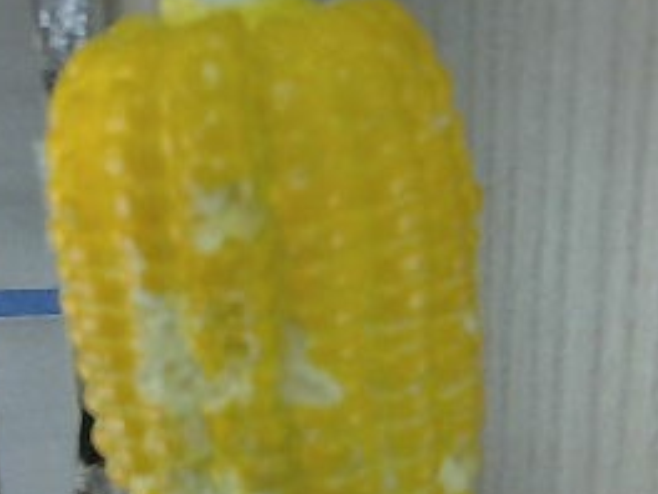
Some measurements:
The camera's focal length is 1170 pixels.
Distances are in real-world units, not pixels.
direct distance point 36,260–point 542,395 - 19.5 centimeters
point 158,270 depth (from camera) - 11.8 centimeters
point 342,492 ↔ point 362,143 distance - 3.8 centimeters
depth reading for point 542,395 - 30.9 centimeters
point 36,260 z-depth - 41.6 centimeters
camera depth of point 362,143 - 11.9 centimeters
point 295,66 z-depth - 12.0 centimeters
